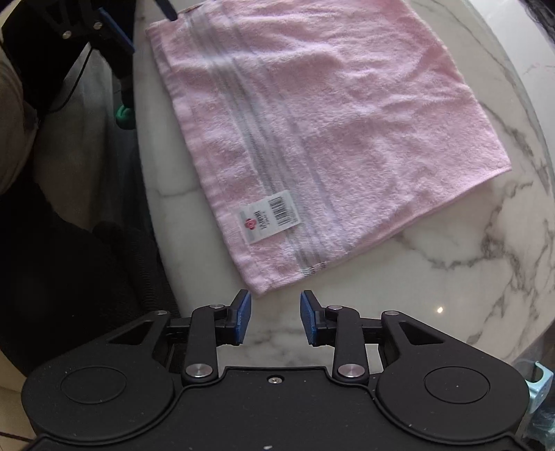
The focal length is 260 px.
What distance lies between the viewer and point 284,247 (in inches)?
8.99

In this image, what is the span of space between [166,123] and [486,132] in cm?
38.4

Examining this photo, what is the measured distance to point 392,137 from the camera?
0.230 m

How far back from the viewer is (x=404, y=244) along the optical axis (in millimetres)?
238

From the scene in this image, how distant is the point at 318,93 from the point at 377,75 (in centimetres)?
7.8

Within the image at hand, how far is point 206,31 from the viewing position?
229 mm

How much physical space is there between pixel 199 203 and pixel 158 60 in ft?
0.616

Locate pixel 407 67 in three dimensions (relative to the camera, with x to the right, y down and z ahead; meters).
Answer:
(0.158, -0.205, 0.231)

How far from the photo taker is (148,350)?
0.062m

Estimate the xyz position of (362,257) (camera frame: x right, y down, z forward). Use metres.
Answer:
(0.082, 0.019, 0.237)

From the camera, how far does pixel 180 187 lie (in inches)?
8.93

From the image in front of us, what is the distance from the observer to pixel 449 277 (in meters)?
0.243

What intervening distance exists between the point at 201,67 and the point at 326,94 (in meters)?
0.138

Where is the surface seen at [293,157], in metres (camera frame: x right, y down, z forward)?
(0.015, -0.072, 0.224)

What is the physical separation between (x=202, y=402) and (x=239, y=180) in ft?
0.646

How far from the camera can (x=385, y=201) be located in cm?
22.7

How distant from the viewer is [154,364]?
56mm

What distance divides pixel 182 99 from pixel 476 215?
351mm
